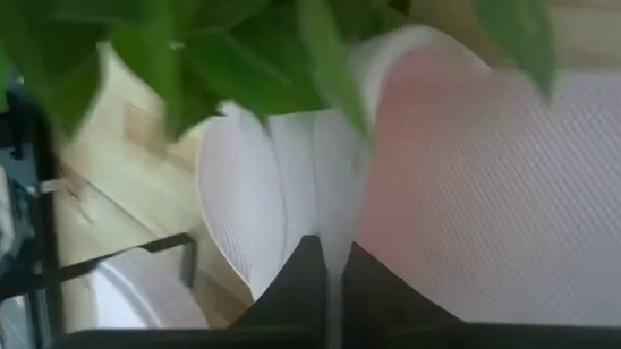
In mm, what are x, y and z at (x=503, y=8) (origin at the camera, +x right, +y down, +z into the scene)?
(63, -54, 125)

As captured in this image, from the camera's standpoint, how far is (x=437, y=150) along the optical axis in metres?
0.144

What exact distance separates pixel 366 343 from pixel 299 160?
0.218 feet

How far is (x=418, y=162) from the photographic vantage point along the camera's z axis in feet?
0.484

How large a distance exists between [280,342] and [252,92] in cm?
8.1

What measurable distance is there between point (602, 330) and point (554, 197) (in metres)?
0.106

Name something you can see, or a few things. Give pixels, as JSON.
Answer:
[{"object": "pink slide", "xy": [332, 317]}]

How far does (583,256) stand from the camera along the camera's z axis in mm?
127

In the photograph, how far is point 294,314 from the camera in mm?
61

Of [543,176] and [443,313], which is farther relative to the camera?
[543,176]

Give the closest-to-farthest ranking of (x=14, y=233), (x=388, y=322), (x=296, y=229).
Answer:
(x=388, y=322)
(x=296, y=229)
(x=14, y=233)

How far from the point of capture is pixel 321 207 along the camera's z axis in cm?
10.7

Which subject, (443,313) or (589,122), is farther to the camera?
(589,122)

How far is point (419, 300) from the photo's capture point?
68 mm

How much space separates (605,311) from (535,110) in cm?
7.2

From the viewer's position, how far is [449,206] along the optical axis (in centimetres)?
14.5

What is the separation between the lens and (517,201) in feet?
0.439

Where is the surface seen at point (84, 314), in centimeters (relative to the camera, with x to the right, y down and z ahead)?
(-26.7, 16.5, 41.5)
